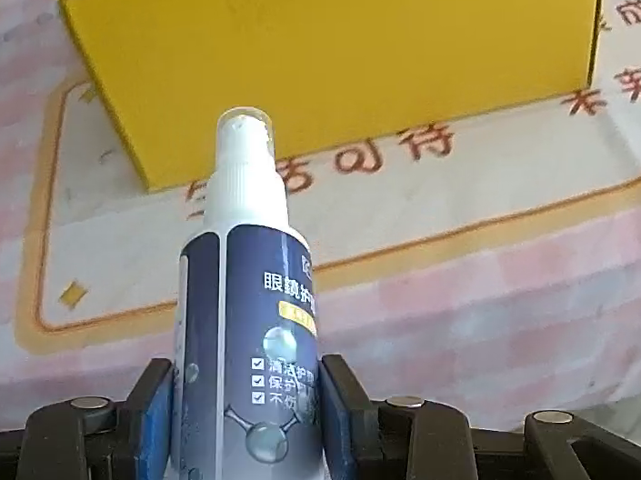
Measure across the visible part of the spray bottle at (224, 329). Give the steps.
Physical span ≈ 2.8 cm
Opposite edges: (175, 329), (315, 329)
Span in the image = 315 - 175 = 140 px
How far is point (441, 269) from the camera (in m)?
0.277
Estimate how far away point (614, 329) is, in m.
0.288
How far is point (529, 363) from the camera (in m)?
0.299
